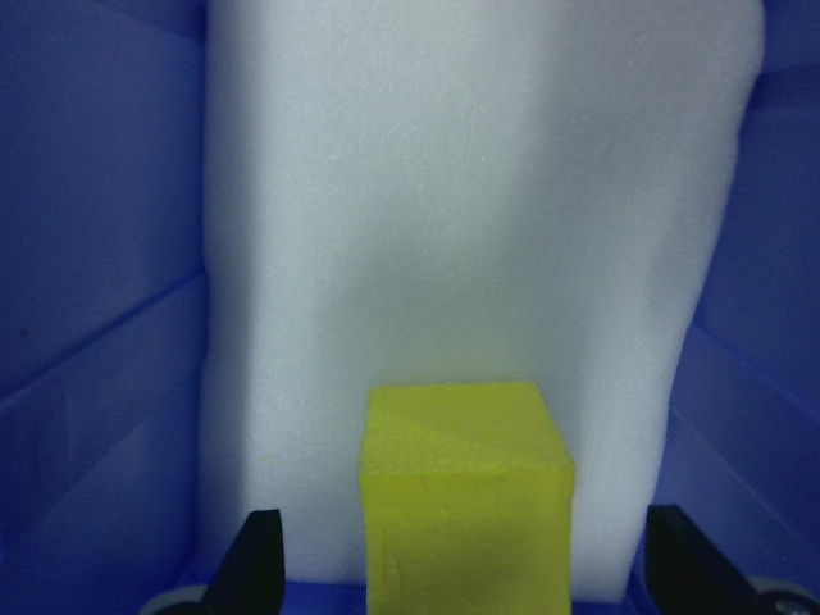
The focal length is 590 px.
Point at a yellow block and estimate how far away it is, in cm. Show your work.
Pixel: (468, 470)
Endpoints: (361, 498), (570, 498)
Apparent span = 570 − 361 = 209 px
Physical span ≈ 5.7 cm
Distance = focal length × physical span / apparent span = 590 × 5.7 / 209 = 16.1 cm
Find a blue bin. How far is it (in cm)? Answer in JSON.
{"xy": [104, 281], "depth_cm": 14.8}
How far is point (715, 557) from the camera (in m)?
0.12
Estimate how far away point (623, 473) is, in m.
0.22
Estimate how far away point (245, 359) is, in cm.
21.2
